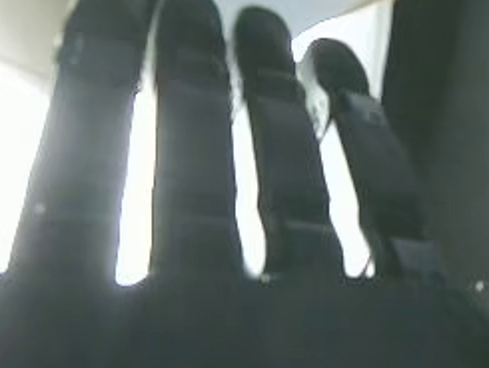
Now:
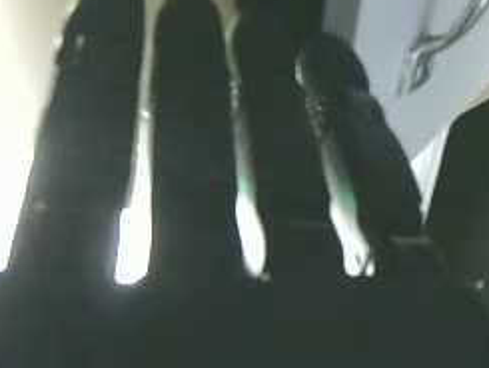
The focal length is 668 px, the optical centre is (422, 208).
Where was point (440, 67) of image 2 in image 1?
out of view
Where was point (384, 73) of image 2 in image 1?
out of view
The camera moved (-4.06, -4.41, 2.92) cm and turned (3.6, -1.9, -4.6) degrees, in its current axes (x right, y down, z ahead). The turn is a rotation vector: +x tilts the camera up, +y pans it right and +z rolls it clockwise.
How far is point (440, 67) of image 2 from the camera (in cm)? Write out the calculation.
In image 1: out of view, so can't triangulate
Depth by eye ≈ 28.5 cm
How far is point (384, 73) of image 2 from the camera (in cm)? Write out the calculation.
In image 1: out of view, so can't triangulate
Depth by eye ≈ 22.4 cm
